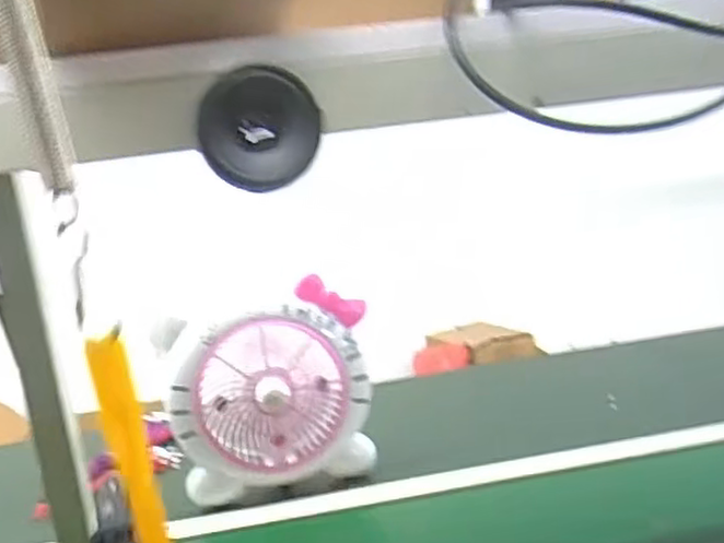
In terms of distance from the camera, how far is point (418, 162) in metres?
2.551

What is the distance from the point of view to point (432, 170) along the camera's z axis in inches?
101.20

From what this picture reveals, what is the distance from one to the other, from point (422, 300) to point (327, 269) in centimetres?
35.4

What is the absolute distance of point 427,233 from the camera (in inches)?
103.32

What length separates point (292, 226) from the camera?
8.628 ft

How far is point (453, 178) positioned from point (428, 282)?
37.6 centimetres

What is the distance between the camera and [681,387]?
4.496 ft

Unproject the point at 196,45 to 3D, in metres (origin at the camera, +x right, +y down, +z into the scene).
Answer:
(-0.090, -0.123, 0.416)

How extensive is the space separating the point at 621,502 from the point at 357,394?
1.138 ft

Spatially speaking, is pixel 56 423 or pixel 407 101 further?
pixel 56 423

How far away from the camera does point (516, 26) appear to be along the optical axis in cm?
43.3

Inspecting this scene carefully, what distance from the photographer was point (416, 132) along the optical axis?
2544 mm

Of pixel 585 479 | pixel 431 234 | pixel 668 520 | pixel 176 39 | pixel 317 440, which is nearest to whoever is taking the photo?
pixel 176 39

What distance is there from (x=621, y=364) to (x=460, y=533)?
1.995ft

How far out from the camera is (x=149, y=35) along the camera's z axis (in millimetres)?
401

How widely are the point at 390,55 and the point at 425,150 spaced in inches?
84.57

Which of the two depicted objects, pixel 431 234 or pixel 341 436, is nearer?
pixel 341 436

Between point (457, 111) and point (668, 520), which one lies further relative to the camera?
point (668, 520)

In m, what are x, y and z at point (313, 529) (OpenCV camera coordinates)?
(-0.067, 0.355, 1.037)

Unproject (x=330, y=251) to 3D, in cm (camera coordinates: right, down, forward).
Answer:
(-10.9, -6.9, 266.4)

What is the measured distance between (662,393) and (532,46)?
1125mm

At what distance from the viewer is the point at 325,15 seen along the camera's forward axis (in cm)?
46.1

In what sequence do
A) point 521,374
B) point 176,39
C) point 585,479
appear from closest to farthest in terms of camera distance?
1. point 176,39
2. point 585,479
3. point 521,374
